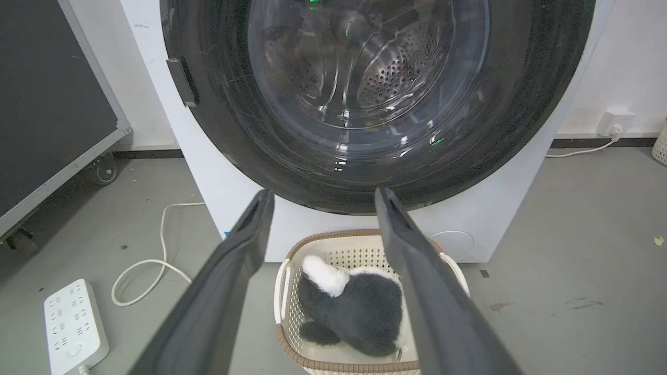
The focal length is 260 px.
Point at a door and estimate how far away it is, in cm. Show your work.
Location: (234, 136)
Endpoints: (190, 107), (554, 107)
Size in pixels = 554 - 190 = 364 px
Physical size: about 47.4 cm
Depth = focal length * physical size / size in pixels = 260 * 47.4 / 364 = 33.9 cm
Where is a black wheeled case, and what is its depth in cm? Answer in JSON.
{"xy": [52, 104], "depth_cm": 75.1}
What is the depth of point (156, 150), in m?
1.112
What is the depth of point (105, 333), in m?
0.535
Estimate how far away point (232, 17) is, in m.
0.305
